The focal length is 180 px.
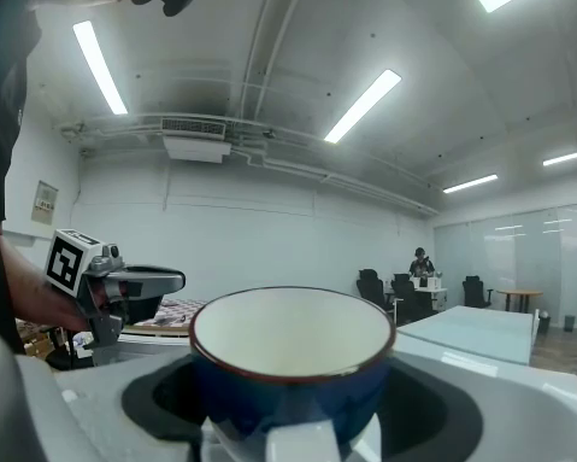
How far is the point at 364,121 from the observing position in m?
3.105

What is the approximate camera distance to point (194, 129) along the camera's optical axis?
2357 mm

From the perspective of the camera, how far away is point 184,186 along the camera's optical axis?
3.006m

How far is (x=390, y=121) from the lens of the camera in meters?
2.975

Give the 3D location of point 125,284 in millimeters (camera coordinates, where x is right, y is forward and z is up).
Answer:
(-214, 186, -61)

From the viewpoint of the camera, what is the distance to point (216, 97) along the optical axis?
2.411 m

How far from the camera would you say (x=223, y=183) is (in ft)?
10.564

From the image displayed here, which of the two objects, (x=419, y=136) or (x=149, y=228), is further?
(x=419, y=136)

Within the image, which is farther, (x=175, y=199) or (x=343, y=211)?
(x=343, y=211)

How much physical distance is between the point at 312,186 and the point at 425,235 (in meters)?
3.973

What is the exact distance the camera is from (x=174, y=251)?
2.760 metres

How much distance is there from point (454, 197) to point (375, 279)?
3.874 meters

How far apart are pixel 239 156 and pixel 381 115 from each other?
8.886ft

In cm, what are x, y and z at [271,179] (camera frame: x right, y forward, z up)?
(-32.6, 352.6, 100.8)

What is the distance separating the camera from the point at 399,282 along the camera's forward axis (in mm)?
3068

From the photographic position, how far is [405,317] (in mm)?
2637

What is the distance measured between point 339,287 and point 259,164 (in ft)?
9.264

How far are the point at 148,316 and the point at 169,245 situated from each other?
10.095 feet

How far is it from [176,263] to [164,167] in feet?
5.794

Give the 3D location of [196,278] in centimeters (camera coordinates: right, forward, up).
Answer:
(-154.0, 279.3, -75.1)
